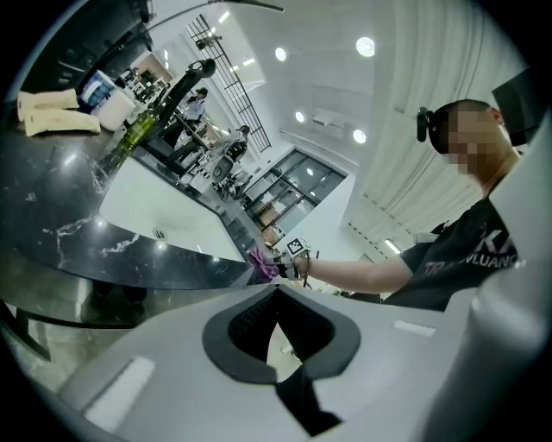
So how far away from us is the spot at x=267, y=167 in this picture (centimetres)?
609.0 centimetres.
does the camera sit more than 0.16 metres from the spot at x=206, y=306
No.
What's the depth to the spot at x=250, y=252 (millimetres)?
570 millimetres.
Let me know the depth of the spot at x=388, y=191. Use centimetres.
183.8 centimetres.
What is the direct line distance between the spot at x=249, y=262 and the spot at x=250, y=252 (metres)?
0.108 metres.
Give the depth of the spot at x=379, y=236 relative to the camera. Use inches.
114.1 inches.
